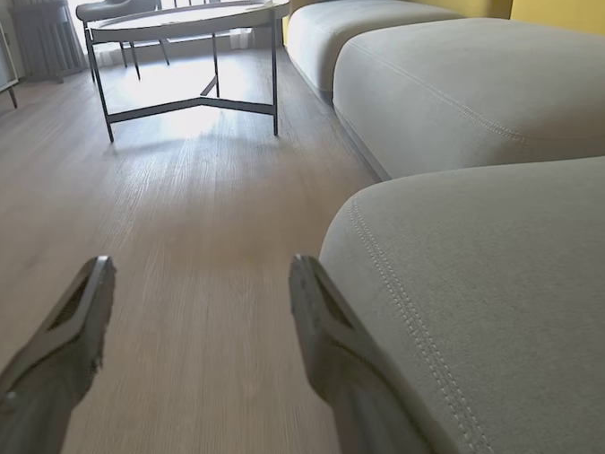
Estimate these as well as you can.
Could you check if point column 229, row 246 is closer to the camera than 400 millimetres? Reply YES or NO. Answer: NO
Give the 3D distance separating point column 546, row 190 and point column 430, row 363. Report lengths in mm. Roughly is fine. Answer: 253
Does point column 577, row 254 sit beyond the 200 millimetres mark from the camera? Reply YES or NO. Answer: YES
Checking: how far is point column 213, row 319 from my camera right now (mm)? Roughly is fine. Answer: 858
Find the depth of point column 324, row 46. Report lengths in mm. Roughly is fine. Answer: 1867
